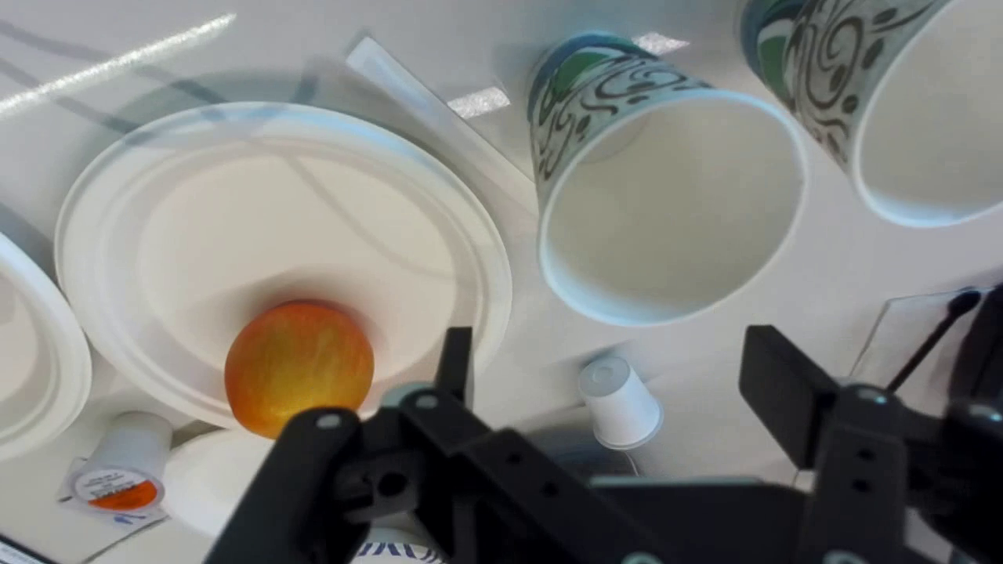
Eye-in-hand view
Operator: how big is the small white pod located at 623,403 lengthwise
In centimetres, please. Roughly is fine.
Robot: 6 centimetres.
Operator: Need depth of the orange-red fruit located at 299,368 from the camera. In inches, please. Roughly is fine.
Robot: 11 inches.
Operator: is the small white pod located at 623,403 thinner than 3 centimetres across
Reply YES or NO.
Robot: NO.
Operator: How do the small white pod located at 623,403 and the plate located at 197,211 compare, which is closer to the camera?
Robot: The plate.
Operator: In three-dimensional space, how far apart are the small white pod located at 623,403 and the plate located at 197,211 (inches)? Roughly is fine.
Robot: 10 inches.
